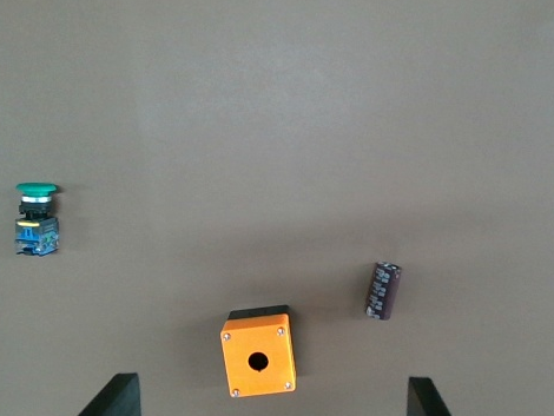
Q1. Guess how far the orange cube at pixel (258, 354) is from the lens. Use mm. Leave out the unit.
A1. 502

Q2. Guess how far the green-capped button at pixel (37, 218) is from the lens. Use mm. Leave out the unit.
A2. 517

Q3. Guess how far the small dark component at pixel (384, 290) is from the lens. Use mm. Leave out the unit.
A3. 509

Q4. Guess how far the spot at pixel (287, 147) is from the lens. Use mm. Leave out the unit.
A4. 520

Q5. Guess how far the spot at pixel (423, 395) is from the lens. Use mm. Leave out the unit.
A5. 128

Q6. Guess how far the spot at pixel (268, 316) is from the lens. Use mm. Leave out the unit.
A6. 520

